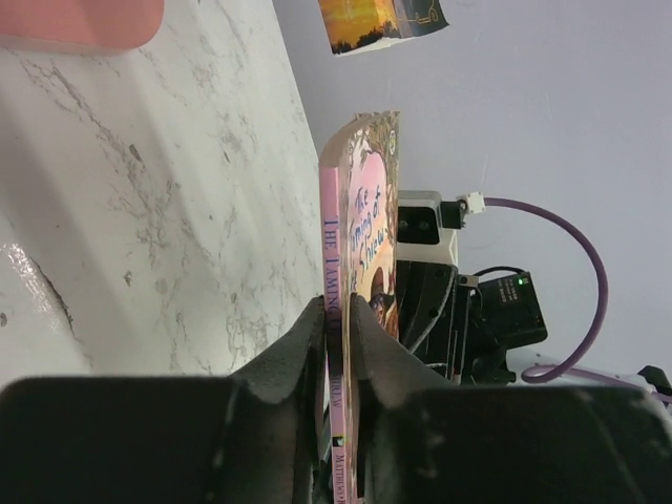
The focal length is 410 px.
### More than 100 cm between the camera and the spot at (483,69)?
nope

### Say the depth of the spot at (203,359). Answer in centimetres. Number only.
35.5

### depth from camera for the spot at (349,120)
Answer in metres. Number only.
0.730

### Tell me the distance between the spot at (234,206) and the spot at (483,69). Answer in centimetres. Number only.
46.8

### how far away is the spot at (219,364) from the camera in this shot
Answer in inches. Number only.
14.8

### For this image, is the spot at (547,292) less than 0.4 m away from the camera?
nope

